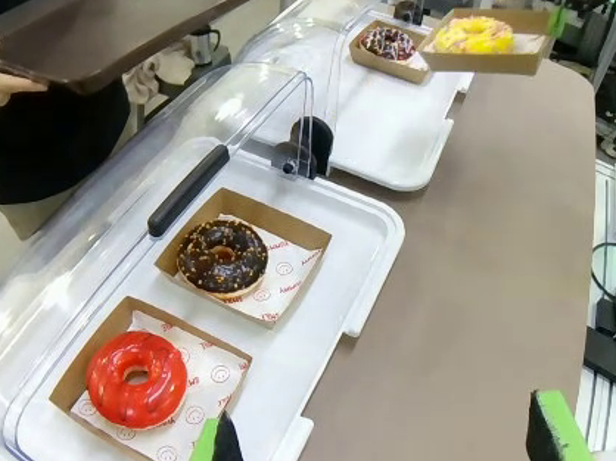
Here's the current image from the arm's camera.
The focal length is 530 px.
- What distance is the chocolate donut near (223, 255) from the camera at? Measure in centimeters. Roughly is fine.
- 54 centimeters
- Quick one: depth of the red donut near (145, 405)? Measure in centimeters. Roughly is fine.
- 42 centimeters
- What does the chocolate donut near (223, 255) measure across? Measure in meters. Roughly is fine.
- 0.09 meters
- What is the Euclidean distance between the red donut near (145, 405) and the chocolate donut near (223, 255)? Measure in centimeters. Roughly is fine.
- 18 centimeters
